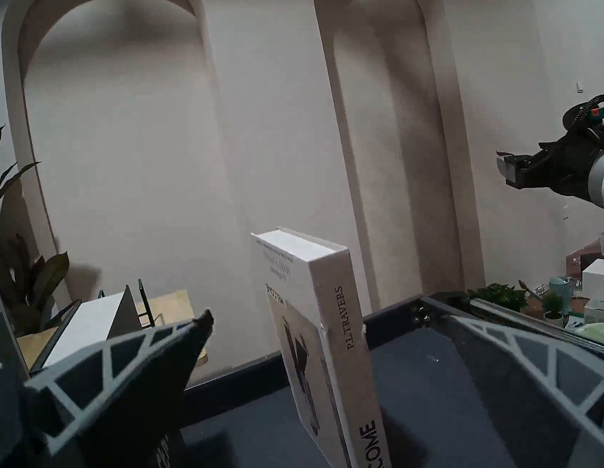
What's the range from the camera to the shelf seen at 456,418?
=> About 0.36 m.
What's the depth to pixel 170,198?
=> About 1.54 m.
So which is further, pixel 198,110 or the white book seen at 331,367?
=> Pixel 198,110.
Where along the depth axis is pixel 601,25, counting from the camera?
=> About 2.52 m.
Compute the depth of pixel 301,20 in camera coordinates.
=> About 1.46 m.
